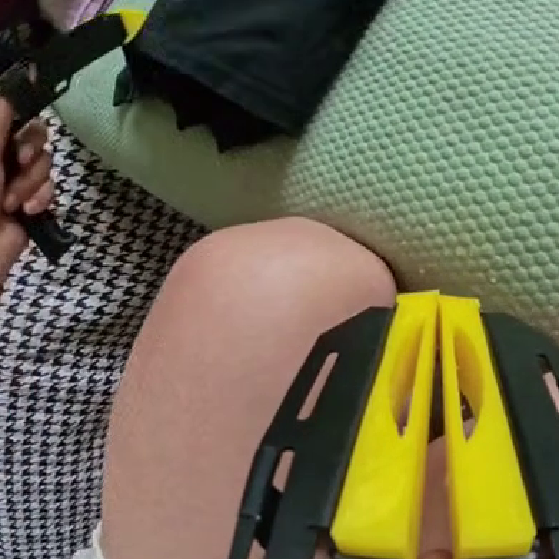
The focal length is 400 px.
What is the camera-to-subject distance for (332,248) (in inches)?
8.39

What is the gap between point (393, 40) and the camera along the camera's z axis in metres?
0.232

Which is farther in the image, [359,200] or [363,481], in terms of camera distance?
[359,200]

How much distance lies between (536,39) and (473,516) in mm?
237

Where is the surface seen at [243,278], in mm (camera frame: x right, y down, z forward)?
(-17, -1, 196)

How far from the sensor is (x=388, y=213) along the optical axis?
22.5 centimetres

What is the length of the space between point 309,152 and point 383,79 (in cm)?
6.8

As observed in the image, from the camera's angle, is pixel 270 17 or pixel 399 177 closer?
pixel 399 177

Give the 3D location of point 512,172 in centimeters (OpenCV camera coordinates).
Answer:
(11.2, -5.7, 17.2)

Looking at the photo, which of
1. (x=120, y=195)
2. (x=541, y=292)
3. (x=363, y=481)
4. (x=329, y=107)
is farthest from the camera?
(x=120, y=195)

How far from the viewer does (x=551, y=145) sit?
0.520 ft

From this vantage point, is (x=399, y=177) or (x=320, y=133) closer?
(x=399, y=177)

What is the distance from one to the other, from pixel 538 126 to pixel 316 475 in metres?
0.191

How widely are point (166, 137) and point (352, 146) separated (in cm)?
21.8

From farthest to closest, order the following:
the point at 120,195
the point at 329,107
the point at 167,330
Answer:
the point at 120,195 > the point at 329,107 > the point at 167,330

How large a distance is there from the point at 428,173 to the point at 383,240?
0.048 m

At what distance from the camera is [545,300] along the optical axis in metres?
0.164

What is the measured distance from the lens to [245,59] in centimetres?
27.8

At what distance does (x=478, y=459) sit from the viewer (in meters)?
0.062

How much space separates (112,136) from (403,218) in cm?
38.7

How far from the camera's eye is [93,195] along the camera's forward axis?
0.643 metres

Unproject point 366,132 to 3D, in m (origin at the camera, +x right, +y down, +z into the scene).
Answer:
(0.048, -0.091, 0.236)

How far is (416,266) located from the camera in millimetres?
219
